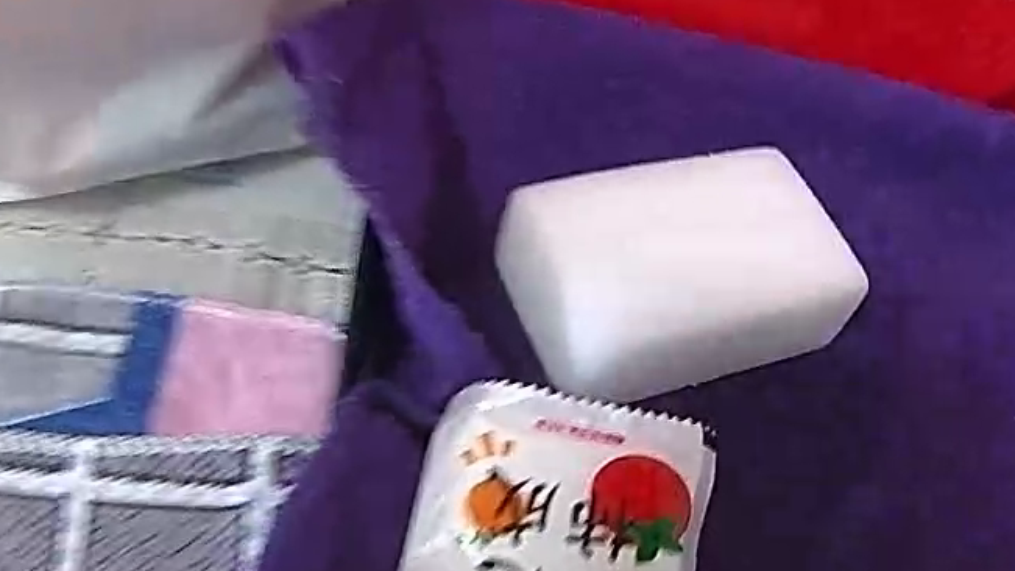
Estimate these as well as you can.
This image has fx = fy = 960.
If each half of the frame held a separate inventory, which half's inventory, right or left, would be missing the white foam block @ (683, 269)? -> Left.
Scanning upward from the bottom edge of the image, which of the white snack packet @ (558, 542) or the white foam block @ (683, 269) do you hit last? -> The white foam block.
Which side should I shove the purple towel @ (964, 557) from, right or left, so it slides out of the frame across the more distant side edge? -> Right.
